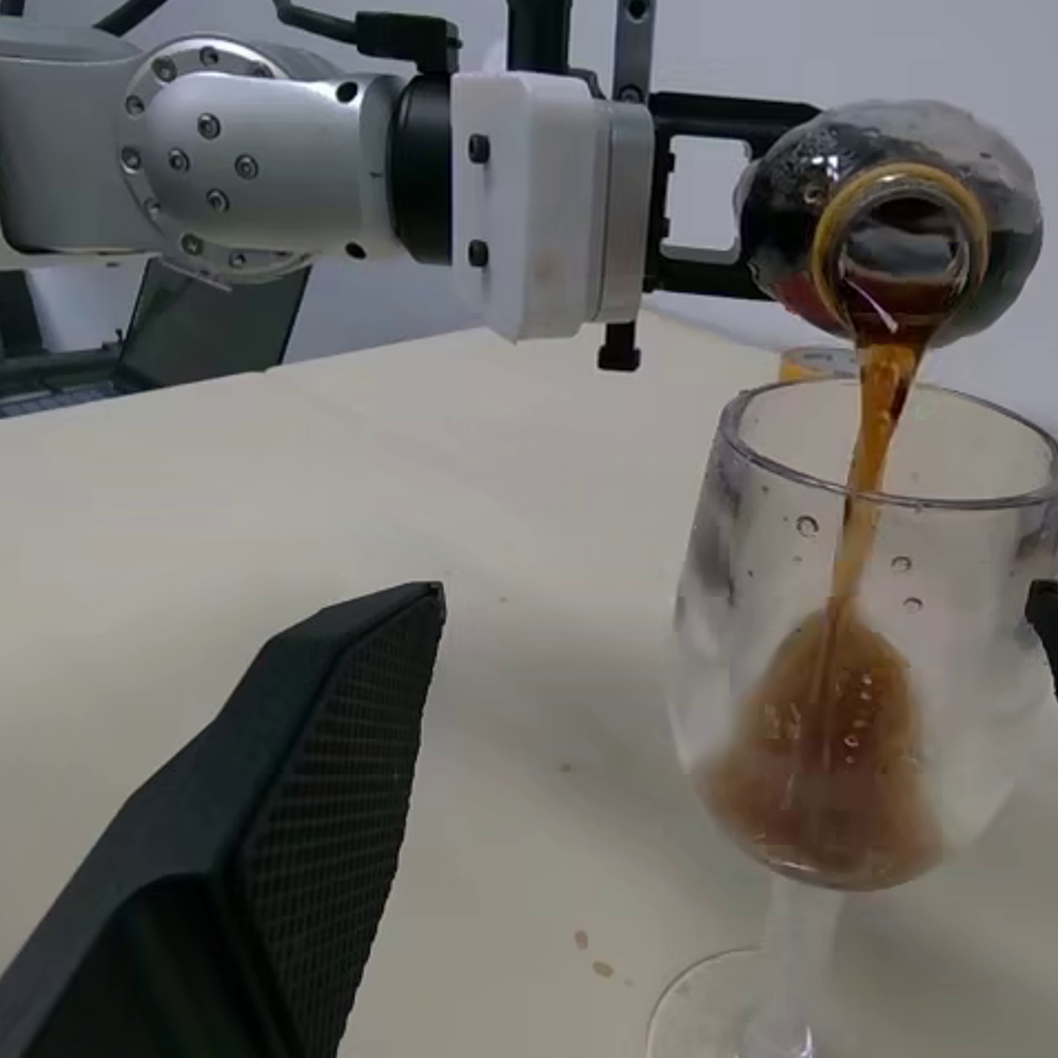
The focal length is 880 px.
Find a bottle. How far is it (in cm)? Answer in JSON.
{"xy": [948, 205], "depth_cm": 14.3}
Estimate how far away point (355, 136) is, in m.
0.212
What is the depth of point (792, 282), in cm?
16.5
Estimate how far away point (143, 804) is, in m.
0.060
